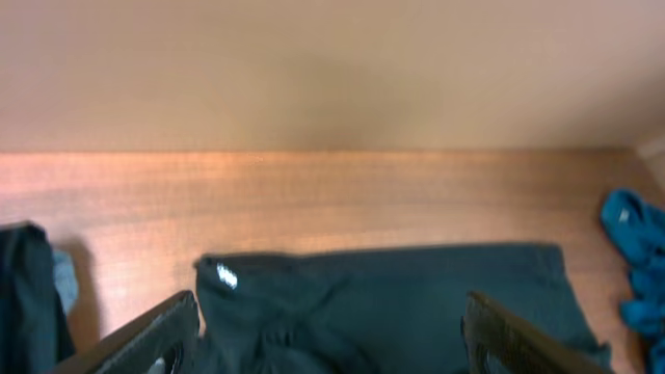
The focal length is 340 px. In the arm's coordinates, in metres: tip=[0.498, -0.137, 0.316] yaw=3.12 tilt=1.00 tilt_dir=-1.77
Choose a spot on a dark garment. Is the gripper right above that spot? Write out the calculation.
Dark garment: pixel (347, 313)
Where the gripper would land: (252, 358)
Offset right in the image ≈ 0.111 m
Offset up in the image ≈ 0.053 m
Image right, in the arm's axes = (cos(yaw), sin(yaw)) = (cos(3.12), sin(3.12)) = (-1.000, 0.022)
Image up, in the arm's axes = (-sin(yaw), cos(yaw)) = (-0.022, -1.000)
Move = offset right × image right + offset up × image up = 0.111 × (-1.000, 0.022) + 0.053 × (-0.022, -1.000) = (-0.112, -0.051) m
Goal = tip + move = (0.498, -0.137) + (-0.112, -0.051) = (0.386, -0.188) m
Length of the move = √((-0.112)² + (-0.051)²) = 0.123 m
Lined up (within 0.02 m)? 0.123 ≥ 0.02, so no
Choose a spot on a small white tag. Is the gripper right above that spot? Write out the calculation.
Small white tag: pixel (227, 276)
Where the gripper would land: (252, 358)
Offset right in the image ≈ -0.040 m
Offset up in the image ≈ 0.082 m
Image right, in the arm's axes = (cos(yaw), sin(yaw)) = (cos(3.12), sin(3.12)) = (-1.000, 0.022)
Image up, in the arm's axes = (-sin(yaw), cos(yaw)) = (-0.022, -1.000)
Move = offset right × image right + offset up × image up = -0.040 × (-1.000, 0.022) + 0.082 × (-0.022, -1.000) = (0.038, -0.083) m
Goal = tip + move = (0.498, -0.137) + (0.038, -0.083) = (0.536, -0.220) m
Length of the move = √(0.038² + (-0.083)²) = 0.091 m
Lined up (within 0.02 m)? 0.091 ≥ 0.02, so no
